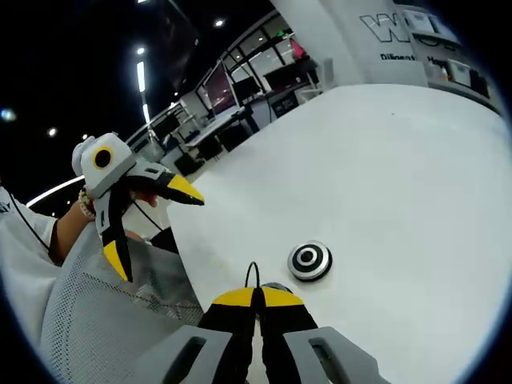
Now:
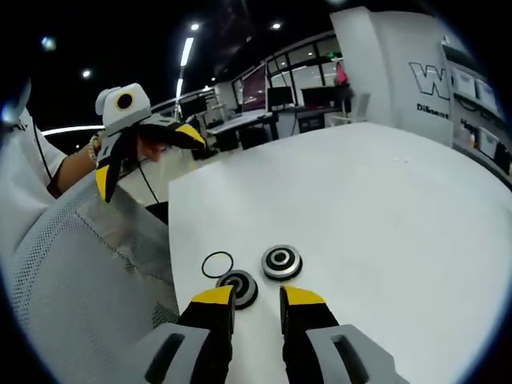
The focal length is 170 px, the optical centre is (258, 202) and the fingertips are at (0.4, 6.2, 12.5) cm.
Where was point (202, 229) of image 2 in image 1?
[214, 245]
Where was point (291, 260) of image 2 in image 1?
[319, 257]
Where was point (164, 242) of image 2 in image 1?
[180, 272]
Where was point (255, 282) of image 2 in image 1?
[287, 288]
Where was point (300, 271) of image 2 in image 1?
[330, 267]
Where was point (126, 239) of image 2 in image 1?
[142, 278]
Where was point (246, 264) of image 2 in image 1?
[273, 270]
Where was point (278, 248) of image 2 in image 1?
[302, 246]
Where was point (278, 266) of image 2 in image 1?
[307, 266]
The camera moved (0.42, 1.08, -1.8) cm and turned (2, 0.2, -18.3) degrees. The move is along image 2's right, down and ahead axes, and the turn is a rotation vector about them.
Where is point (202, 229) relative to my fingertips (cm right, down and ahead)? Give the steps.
Match in image 1: (214, 245)
Lens distortion: small
Without the rotation = (214, 245) rotated by (-2, -0.2, 18.3) degrees = (201, 235)
Shift in y = 235 − 229 = 6 px, too small to triangulate
Depth ≈ 26.9 cm
Right of the camera ≈ -9.4 cm
Down from the camera ≈ 4.5 cm
Offset = (right, down, depth) − fingertips = (-9.4, 4.5, 26.9) − (0.4, 6.2, 12.5) = (-9.8, -1.7, 14.4) cm
Would the fingertips close on that exact spot? no
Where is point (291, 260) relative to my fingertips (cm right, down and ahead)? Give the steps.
Match in image 1: (319, 257)
Lens distortion: too large to triangulate
Depth ≈ 16.5 cm
Right of the camera ≈ 3.4 cm
Down from the camera ≈ 6.0 cm
Offset = (right, down, depth) − fingertips = (3.4, 6.0, 16.5) − (0.4, 6.2, 12.5) = (3.0, -0.2, 4.0) cm
Would the fingertips close on that exact spot? no
